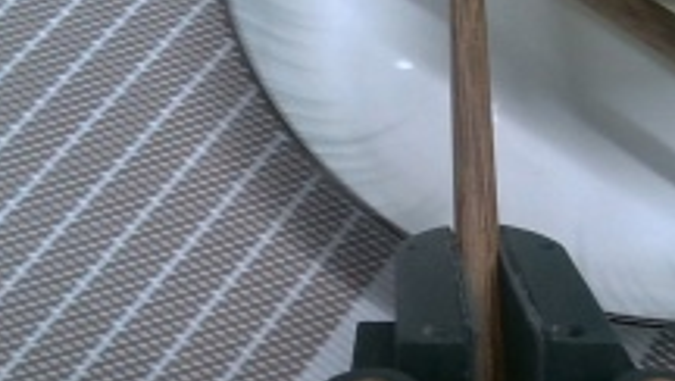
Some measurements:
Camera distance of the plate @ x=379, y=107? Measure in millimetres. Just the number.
150
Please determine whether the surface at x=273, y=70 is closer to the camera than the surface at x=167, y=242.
yep
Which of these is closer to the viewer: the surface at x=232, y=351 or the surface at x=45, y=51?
surface at x=232, y=351
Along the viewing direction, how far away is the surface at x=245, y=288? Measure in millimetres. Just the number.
149
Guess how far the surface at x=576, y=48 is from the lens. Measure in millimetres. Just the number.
155
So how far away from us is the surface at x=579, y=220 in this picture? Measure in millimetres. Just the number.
139
